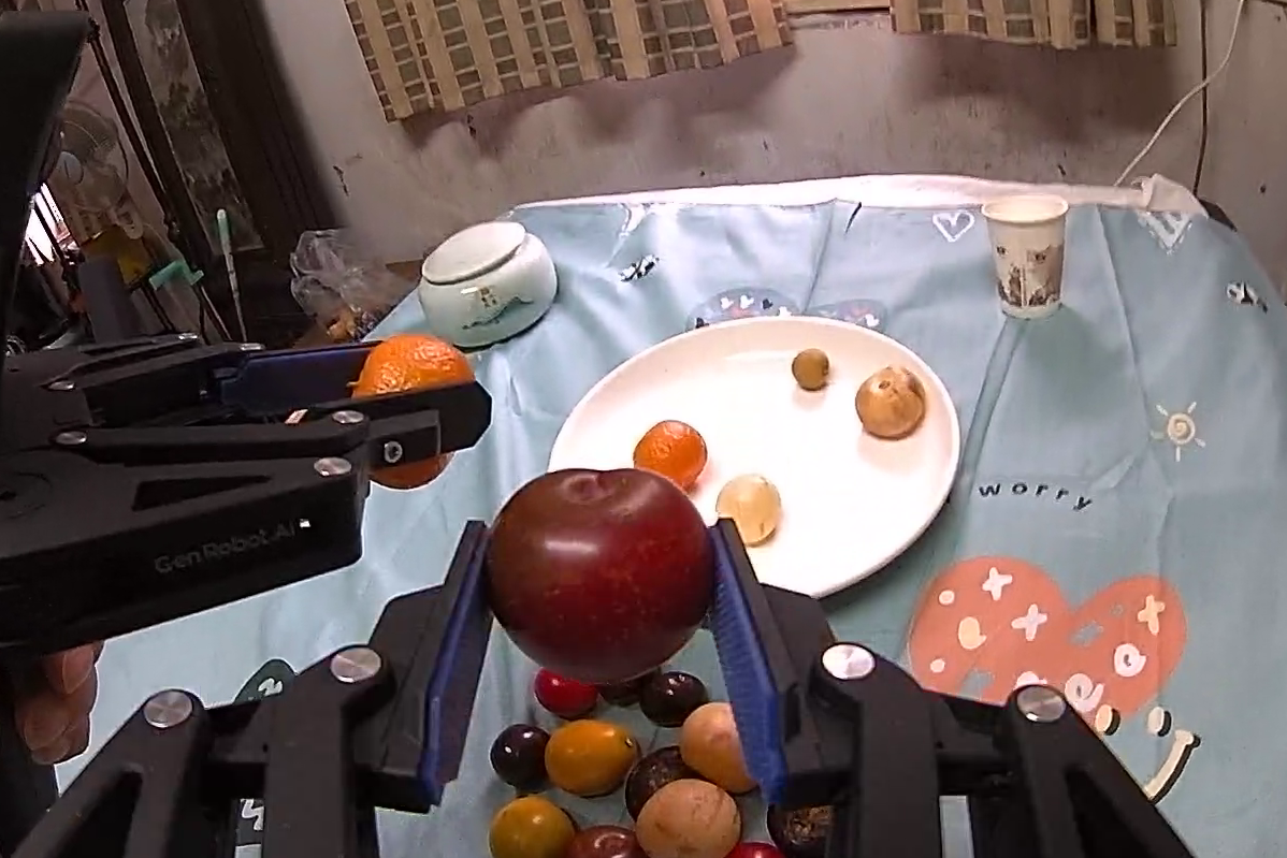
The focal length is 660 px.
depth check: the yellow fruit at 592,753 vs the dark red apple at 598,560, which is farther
The yellow fruit
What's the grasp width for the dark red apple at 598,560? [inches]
About 1.4 inches
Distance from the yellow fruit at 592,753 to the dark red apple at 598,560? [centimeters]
About 21.8 centimeters
